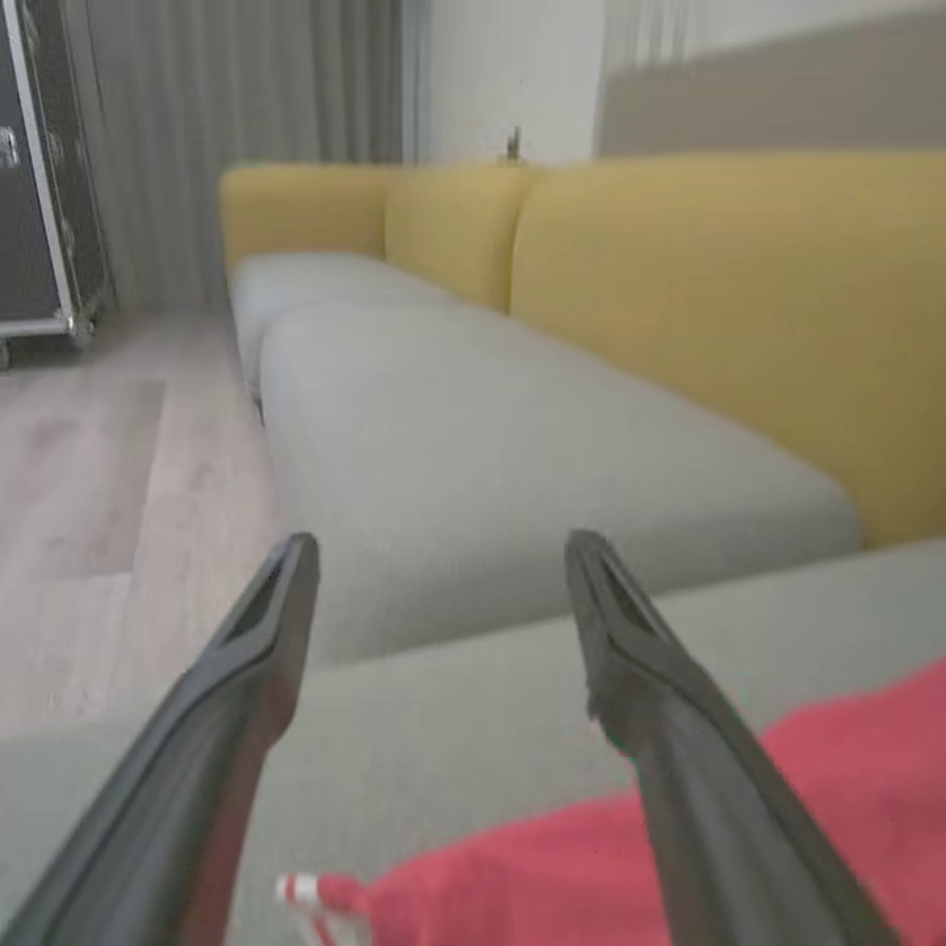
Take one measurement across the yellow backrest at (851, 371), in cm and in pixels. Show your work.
Physical size ~ 42.3 cm
Opposite edges: (850, 152), (853, 497)
Size in pixels = sqrt((853 - 850)**2 + (497 - 152)**2) = 345 px
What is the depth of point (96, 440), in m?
1.624
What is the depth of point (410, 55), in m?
3.046
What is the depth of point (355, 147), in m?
3.239
